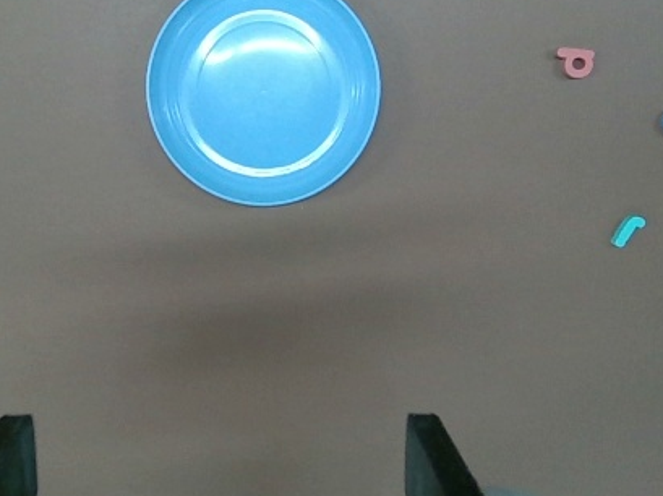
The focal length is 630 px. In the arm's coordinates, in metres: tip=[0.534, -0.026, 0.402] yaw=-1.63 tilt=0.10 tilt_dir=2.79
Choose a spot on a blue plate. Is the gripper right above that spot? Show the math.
Blue plate: at (263, 78)
Where the gripper would land: (263, 179)
Gap right in the picture: about 0.001 m
Gap up in the picture: about 0.087 m
Picture right, in the arm's axes = (cos(yaw), sin(yaw)) = (cos(-1.63), sin(-1.63)) = (-0.059, -0.998)
Picture up, in the arm's axes = (-sin(yaw), cos(yaw)) = (0.998, -0.059)
Move = gap right * picture right + gap up * picture up = 0.001 * (-0.059, -0.998) + 0.087 * (0.998, -0.059) = (0.087, -0.006) m
Goal = tip + move = (0.534, -0.026) + (0.087, -0.006) = (0.621, -0.032) m
Distance to move = sqrt(0.087^2 + (-0.006)^2) = 0.087 m
Lined up (within 0.02 m)? 0.087 >= 0.02, so no
